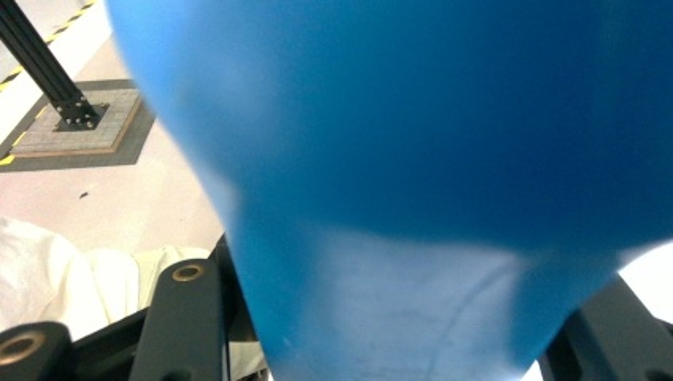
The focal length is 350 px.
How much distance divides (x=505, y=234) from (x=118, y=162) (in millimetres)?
1758

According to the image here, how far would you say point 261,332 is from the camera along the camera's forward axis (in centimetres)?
8.0

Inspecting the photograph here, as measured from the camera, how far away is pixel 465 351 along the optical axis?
69mm

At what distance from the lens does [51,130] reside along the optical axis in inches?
66.35

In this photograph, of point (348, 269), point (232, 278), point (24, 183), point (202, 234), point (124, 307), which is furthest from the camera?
point (24, 183)

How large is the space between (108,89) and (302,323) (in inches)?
90.75

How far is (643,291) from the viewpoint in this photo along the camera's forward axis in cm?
26.1

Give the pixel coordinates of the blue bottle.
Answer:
(413,159)

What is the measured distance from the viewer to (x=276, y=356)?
0.083 meters

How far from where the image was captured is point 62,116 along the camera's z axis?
1.745 metres

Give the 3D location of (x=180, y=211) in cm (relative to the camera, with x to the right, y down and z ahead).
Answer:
(-59.0, 8.3, 130.3)

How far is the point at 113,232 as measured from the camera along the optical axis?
1.258 metres

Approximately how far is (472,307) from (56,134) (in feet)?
7.020

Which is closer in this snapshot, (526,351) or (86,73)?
(526,351)

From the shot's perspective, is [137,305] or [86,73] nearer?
[137,305]

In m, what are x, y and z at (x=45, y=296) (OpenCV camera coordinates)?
(-0.261, 0.095, 0.307)

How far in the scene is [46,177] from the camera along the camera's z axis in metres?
1.469

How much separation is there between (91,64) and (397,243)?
8.982 feet
